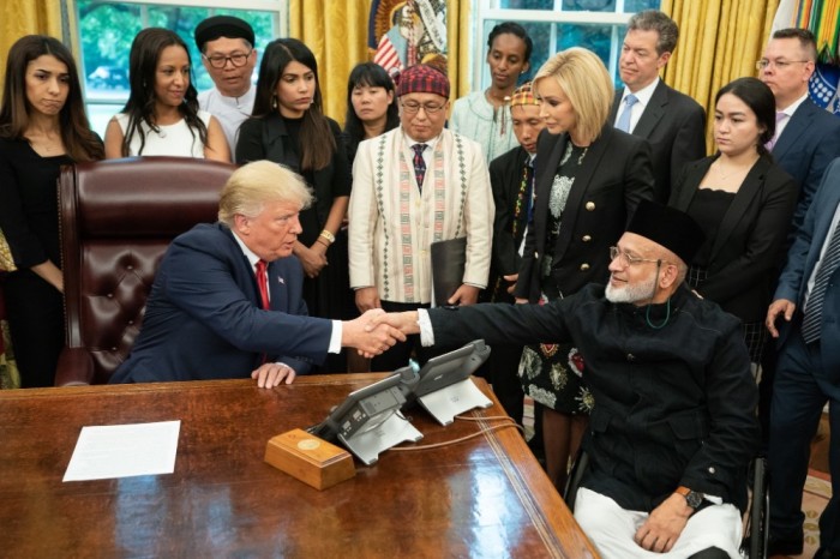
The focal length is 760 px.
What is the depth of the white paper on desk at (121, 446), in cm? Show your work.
Opposite edges: (71, 454), (178, 446)
Actual size ≈ 23.5 cm
Apparent size = √((178 - 71)² + (454 - 446)²) = 107 px
Depth = focal length × actual size / apparent size = 760 × 23.5 / 107 = 166.9 cm
